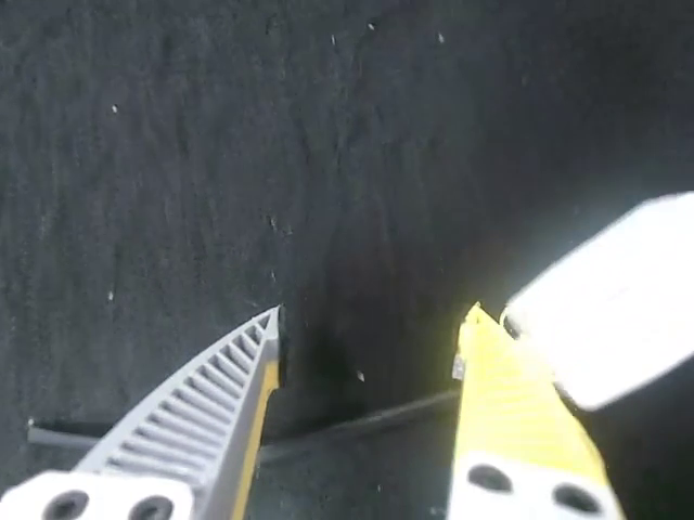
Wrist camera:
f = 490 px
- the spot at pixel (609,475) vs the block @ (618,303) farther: The spot at pixel (609,475)
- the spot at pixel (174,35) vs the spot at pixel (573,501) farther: The spot at pixel (174,35)
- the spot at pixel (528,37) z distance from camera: 138 mm
